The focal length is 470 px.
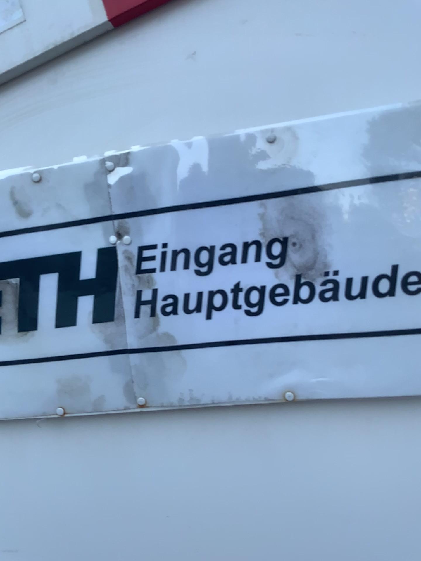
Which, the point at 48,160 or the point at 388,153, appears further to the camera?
the point at 48,160

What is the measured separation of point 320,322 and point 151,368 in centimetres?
20

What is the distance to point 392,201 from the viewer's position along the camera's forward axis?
0.49 meters

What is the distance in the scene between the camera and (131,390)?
55 centimetres

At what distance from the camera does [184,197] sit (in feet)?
1.75

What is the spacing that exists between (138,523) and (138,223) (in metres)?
0.37

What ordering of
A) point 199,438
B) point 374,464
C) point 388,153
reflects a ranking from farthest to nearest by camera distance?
point 199,438 → point 374,464 → point 388,153

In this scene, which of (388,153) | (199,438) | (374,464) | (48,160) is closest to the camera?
(388,153)

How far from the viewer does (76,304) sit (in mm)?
562

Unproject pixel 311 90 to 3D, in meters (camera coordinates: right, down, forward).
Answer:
(0.12, -0.22, 0.54)

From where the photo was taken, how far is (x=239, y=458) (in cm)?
56

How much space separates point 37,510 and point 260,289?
0.41m

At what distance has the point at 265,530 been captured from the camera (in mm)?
540

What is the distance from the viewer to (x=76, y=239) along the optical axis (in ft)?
1.83

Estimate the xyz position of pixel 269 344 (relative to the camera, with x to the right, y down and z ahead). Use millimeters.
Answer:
(67, 78, 521)

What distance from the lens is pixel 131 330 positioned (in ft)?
1.77

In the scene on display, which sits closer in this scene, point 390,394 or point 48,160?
point 390,394

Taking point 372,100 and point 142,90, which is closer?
point 372,100

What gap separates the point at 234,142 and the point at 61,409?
39 cm

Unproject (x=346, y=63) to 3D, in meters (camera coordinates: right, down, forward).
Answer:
(0.16, -0.25, 0.54)

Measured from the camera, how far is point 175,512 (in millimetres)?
566

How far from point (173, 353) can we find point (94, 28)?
1.36ft

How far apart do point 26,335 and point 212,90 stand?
38cm
